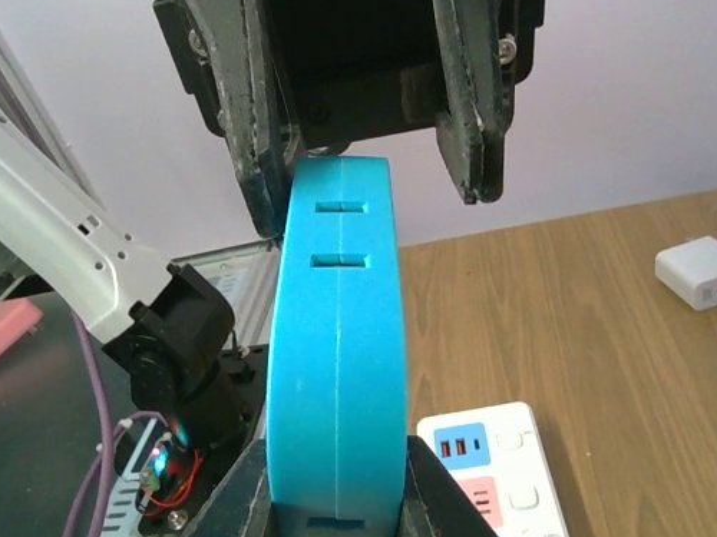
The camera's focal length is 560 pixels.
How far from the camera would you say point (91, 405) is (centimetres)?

Approx. 55.9 centimetres.

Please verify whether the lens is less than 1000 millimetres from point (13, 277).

No.

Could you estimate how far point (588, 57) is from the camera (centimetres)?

Approx. 55.6 centimetres.

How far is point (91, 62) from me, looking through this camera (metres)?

Approx. 0.623 metres.

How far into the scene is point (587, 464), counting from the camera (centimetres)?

Approx. 36.6 centimetres.

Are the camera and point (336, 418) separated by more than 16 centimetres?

No.

